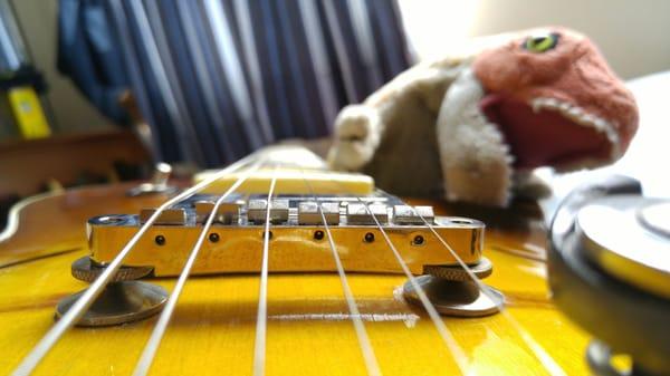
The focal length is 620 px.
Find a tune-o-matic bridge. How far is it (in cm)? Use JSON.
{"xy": [289, 235], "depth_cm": 13.8}
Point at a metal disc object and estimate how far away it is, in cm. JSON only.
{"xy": [118, 304], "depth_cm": 13.0}
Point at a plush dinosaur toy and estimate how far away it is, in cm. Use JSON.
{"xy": [489, 119], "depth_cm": 22.6}
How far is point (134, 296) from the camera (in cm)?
13.2
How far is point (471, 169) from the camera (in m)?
0.23
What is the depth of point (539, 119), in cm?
21.8
